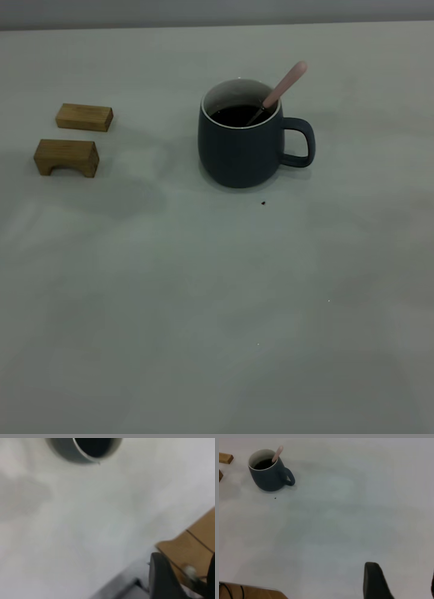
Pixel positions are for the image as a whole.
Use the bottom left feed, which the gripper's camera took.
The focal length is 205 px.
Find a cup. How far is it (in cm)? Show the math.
Location: (67, 451)
Opposite edges: (52, 451), (115, 451)
Apparent span = 115 - 52 = 63 px
Physical span ~ 10.6 cm
Depth = focal length * physical span / apparent span = 205 * 10.6 / 63 = 34.5 cm
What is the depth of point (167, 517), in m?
0.524
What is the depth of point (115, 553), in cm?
46.9
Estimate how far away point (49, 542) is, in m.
0.385
